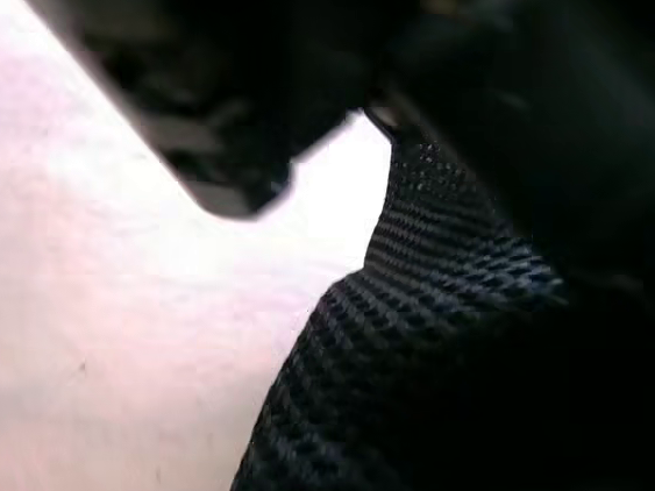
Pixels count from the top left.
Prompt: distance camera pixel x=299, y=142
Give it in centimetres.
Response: The depth is 6.4 cm.

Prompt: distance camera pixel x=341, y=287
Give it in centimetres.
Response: The depth is 6.2 cm.

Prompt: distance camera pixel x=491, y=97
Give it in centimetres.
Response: The depth is 3.9 cm.

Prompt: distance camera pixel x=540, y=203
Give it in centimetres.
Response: The depth is 3.8 cm.

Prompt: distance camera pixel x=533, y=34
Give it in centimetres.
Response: The depth is 3.7 cm.

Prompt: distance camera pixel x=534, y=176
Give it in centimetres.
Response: The depth is 3.8 cm.

